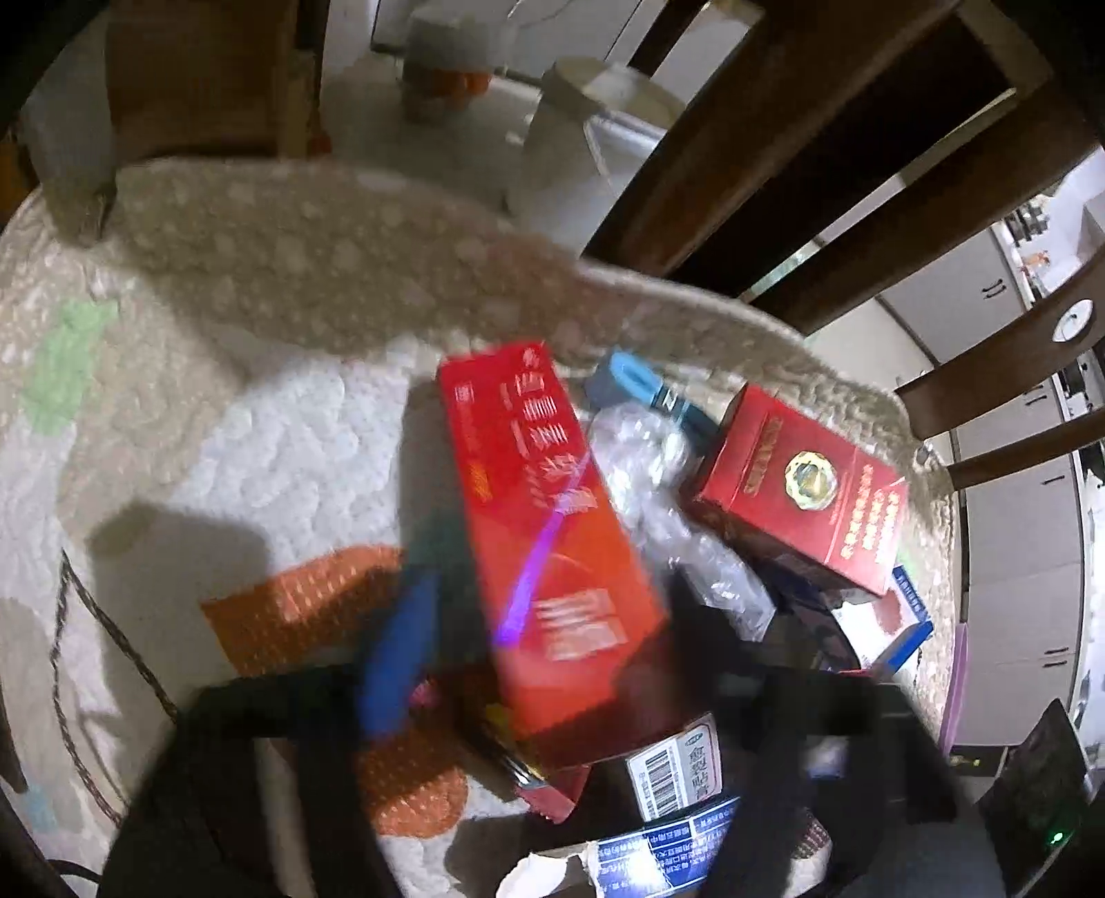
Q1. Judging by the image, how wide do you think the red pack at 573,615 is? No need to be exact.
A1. 38 millimeters.

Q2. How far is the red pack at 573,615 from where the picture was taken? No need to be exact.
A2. 95 millimeters.

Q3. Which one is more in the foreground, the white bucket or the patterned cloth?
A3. The patterned cloth.

